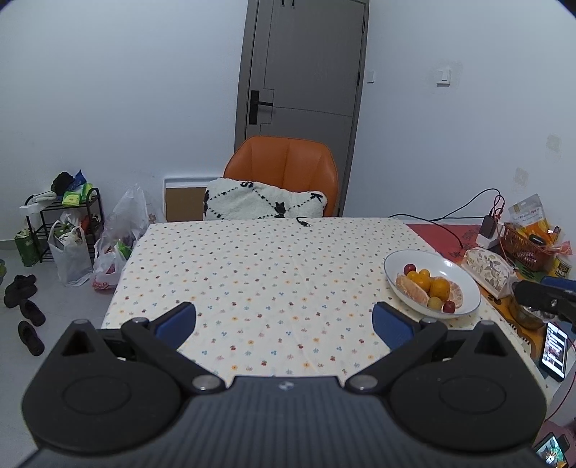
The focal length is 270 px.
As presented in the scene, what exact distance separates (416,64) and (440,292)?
53.36 inches

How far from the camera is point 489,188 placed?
84.3cm

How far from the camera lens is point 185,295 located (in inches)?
15.66

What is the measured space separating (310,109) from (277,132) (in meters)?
0.283

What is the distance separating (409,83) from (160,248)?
1.492 meters

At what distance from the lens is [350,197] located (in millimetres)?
2015

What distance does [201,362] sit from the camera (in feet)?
0.961

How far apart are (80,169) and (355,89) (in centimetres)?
207.6

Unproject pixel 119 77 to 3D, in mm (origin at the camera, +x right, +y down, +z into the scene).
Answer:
(-1078, -1062, 1250)

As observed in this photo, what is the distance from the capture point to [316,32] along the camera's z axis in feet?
4.672

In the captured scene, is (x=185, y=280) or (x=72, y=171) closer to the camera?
(x=185, y=280)

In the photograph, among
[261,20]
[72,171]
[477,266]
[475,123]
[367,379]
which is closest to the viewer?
[367,379]

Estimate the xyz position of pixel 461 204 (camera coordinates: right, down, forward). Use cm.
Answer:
(79.2, -16.2, 100.9)

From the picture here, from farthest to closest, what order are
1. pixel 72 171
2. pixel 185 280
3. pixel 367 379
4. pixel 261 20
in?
pixel 72 171
pixel 261 20
pixel 185 280
pixel 367 379

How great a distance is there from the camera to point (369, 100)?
1.618 m

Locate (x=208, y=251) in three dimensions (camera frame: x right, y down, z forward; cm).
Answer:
(-15.3, 2.2, 52.4)

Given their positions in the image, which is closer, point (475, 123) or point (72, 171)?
point (475, 123)

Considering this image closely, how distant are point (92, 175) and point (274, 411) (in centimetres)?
204.2

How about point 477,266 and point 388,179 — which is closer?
point 477,266

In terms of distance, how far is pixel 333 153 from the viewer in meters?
1.899

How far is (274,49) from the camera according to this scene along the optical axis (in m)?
1.433

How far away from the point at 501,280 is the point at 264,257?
0.514 metres

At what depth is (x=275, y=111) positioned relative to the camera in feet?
5.407
